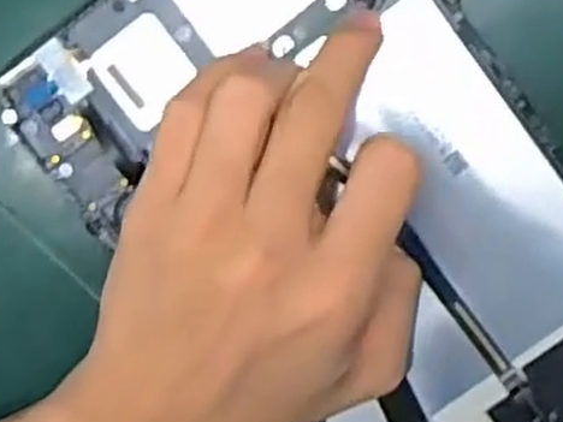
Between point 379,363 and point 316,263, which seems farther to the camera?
point 379,363

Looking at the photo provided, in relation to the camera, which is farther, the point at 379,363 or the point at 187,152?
the point at 379,363

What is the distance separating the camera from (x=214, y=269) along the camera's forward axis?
0.868 feet

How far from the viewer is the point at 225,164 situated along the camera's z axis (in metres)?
0.27

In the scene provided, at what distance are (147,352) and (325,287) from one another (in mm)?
60

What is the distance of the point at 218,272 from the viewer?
0.868 ft

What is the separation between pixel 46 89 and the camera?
32.5 cm

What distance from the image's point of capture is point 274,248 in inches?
10.37

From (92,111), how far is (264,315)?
4.18 inches

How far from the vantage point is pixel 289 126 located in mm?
273

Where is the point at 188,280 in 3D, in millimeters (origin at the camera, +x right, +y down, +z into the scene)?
(-27, 20, 269)

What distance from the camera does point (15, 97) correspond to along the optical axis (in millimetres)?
326

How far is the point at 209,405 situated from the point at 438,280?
0.10 meters

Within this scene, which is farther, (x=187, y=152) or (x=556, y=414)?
(x=556, y=414)

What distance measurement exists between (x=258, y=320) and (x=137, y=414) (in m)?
0.06

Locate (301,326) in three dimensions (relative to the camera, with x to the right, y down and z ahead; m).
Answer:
(0.006, 0.034, 0.270)

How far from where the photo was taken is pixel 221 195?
26.6 centimetres

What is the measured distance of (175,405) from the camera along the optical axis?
0.947 ft

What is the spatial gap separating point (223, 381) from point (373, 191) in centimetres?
7.4

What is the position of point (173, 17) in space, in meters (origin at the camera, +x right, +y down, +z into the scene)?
(-0.038, -0.068, 0.326)
